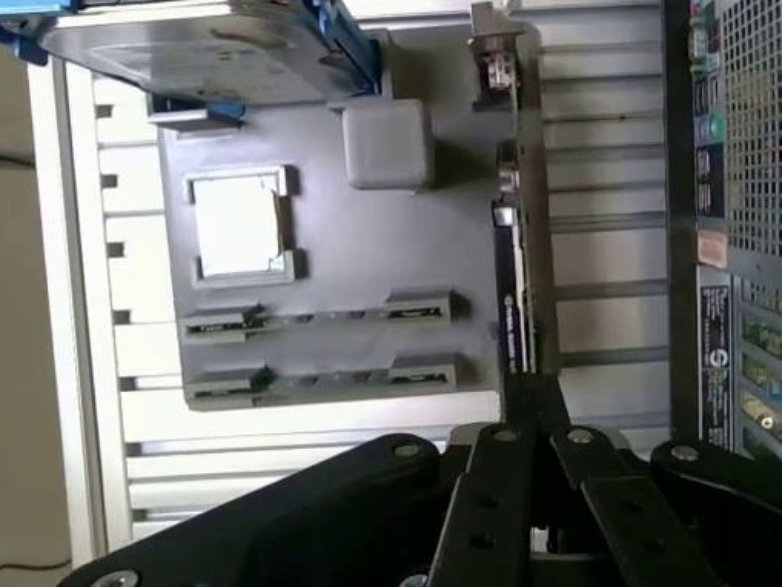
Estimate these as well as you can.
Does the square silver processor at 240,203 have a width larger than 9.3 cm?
No.
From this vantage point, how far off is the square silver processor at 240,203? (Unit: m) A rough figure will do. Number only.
0.33
